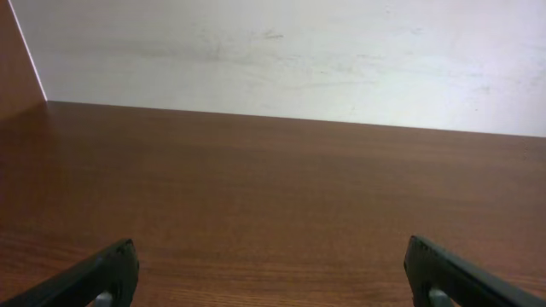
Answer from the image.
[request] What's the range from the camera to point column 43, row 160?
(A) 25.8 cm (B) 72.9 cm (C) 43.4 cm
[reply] C
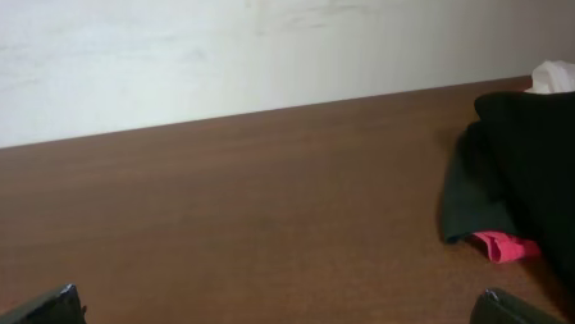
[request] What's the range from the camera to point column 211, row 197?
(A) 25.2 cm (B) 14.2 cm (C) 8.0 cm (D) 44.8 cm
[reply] D
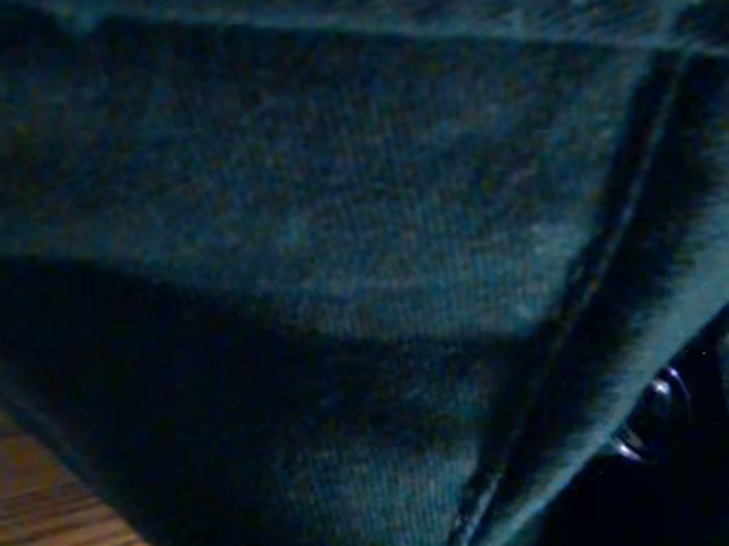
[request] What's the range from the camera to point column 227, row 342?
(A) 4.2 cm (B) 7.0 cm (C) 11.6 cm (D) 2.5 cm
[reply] B
